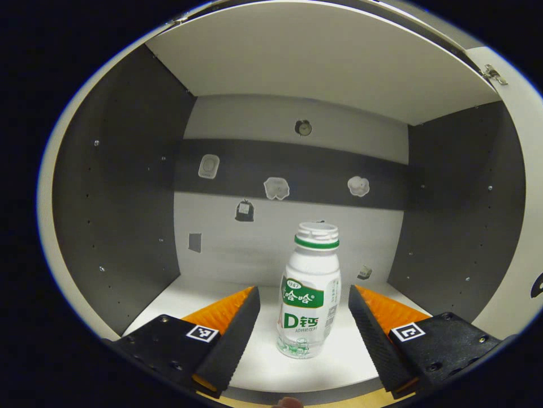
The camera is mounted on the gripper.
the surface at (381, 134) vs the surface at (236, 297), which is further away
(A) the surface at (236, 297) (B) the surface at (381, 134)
B
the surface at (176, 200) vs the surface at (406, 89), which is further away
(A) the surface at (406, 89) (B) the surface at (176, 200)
B
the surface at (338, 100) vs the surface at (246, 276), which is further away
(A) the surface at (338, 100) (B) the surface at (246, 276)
B
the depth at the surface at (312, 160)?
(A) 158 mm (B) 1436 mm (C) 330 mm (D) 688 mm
C
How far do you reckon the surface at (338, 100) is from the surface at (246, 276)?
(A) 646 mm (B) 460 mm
B
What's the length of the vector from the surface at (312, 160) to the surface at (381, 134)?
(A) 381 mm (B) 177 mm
B
